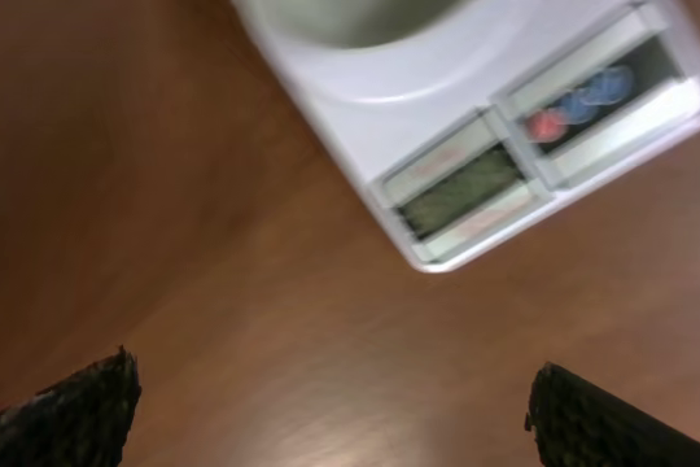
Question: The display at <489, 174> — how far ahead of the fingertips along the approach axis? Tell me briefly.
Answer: 13.0 cm in the pointing direction.

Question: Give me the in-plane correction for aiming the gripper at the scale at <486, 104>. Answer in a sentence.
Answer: Translate 7.0 cm right and 4.0 cm up.

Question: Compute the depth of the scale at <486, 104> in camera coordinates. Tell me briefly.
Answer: About 20.0 cm.

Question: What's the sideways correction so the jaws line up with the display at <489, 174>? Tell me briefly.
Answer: Should be 7.4 cm right.

